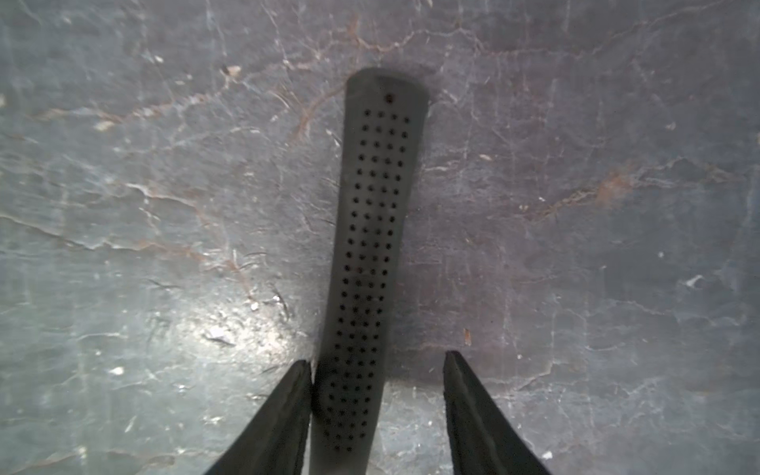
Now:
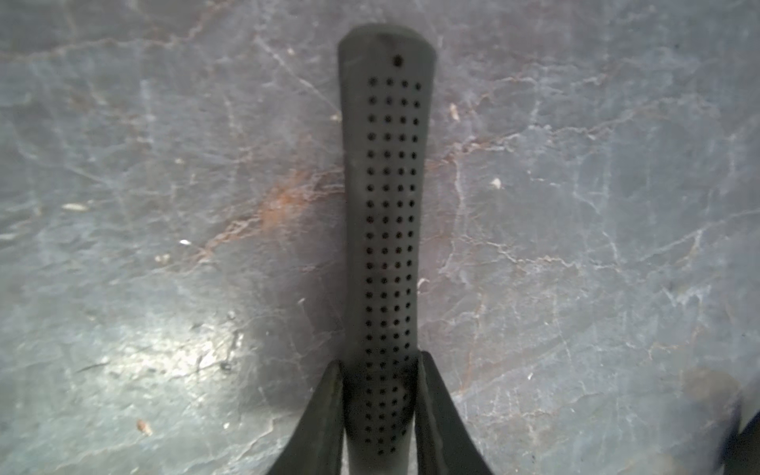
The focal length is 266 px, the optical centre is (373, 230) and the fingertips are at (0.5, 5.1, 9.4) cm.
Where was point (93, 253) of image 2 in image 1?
[485, 192]
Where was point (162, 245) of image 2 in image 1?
[527, 197]
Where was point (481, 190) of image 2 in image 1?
out of view
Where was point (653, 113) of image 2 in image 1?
out of view
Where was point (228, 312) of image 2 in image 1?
[551, 261]
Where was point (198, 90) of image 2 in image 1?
[585, 91]
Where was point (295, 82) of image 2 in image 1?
[650, 95]
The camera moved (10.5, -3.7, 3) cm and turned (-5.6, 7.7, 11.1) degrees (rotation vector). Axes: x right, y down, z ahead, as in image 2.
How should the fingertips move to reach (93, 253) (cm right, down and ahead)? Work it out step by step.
In image 1: (485, 192)
Lens distortion: small
Without the rotation = (485, 192) rotated by (5.6, -7.7, -11.1) degrees = (436, 150)
Disparity in x = 436 - 93 = 343 px
Pixels from centre = 436 - 373 = 63 px
Depth = (focal length * move right - pixels from centre * move ahead) / disparity = (266 * 10.5 - 63 * 3) / 343 = (2793 - 189) / 343 = 2604 / 343 = 7.6 cm
Right of the camera = (x - centre x) * depth / focal length = (93 - 373) * 7.6 / 266 = -8.0 cm
Down from the camera = (y - centre y) * depth / focal length = (253 - 230) * 7.6 / 266 = 0.7 cm
Offset = (right, down, depth) - fingertips = (-8.0, 0.7, 7.6) - (0.5, 5.1, 9.4) = (-8.5, -4.4, -1.8) cm
Would closing now pinch that exact spot? no
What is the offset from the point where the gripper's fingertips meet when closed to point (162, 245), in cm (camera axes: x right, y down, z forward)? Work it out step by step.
In image 1: (527, 197)
Lens distortion: small
Without the rotation = (527, 197) rotated by (5.6, -7.7, -11.1) degrees = (474, 149)
Disparity in x = 474 - 162 = 312 px
Pixels from centre = 474 - 373 = 101 px
Depth = (focal length * move right - pixels from centre * move ahead) / disparity = (266 * 10.5 - 101 * 3) / 312 = (2793 - 303) / 312 = 2490 / 312 = 8.0 cm
Right of the camera = (x - centre x) * depth / focal length = (162 - 373) * 8.0 / 266 = -6.3 cm
Down from the camera = (y - centre y) * depth / focal length = (245 - 230) * 8.0 / 266 = 0.5 cm
Offset = (right, down, depth) - fingertips = (-6.3, 0.5, 8.0) - (0.5, 5.1, 9.4) = (-6.8, -4.6, -1.4) cm
Would closing now pinch that exact spot? no
